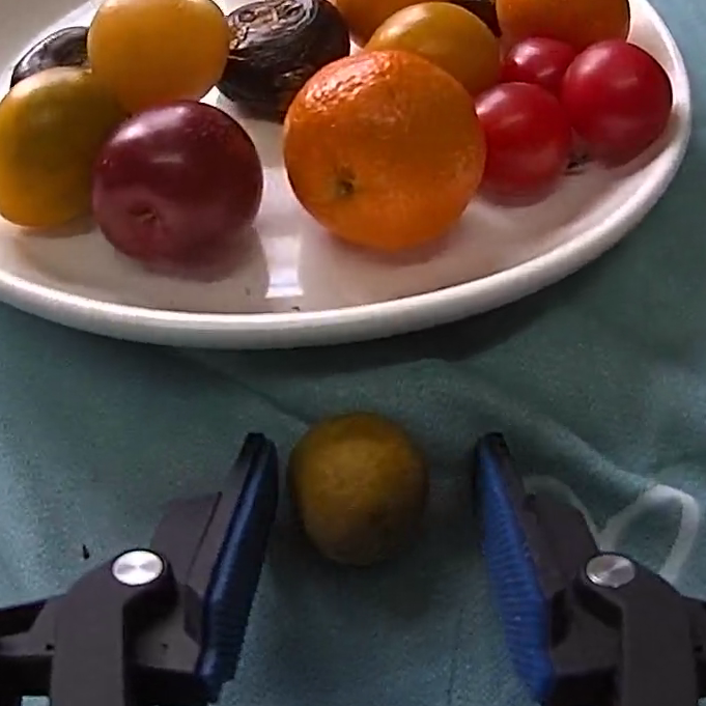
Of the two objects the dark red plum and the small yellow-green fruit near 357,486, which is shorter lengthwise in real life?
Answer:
small yellow-green fruit
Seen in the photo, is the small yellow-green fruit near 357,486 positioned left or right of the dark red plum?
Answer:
right
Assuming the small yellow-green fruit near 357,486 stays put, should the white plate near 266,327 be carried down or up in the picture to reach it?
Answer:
down
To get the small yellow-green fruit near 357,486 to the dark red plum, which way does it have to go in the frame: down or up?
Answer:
up
